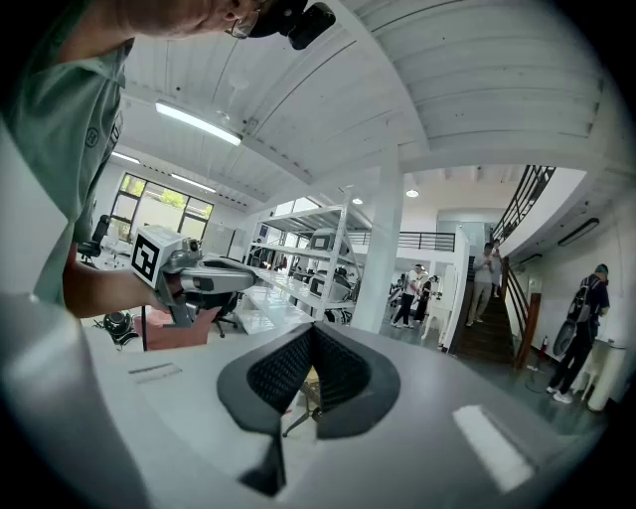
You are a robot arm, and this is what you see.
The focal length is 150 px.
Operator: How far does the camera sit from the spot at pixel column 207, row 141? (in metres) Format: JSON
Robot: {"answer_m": 1.99}
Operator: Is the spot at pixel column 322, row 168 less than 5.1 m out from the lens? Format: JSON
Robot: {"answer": true}
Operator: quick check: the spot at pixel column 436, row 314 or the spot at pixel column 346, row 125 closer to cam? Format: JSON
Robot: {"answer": "spot at pixel column 346, row 125"}
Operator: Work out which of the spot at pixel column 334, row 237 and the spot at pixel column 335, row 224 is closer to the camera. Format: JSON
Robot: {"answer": "spot at pixel column 334, row 237"}
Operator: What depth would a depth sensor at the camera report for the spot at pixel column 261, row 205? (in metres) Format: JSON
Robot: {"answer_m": 4.45}
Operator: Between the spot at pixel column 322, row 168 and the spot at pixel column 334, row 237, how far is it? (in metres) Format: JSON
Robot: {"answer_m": 1.64}
